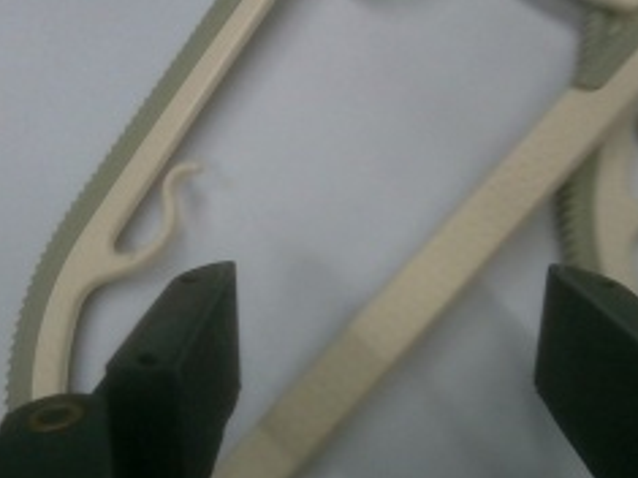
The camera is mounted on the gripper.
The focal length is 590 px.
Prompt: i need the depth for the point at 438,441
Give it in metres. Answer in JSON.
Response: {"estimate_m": 0.110}

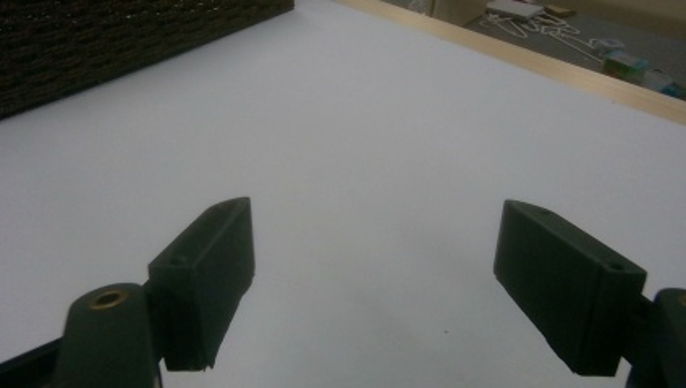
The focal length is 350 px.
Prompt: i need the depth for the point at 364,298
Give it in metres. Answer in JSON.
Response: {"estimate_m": 0.211}

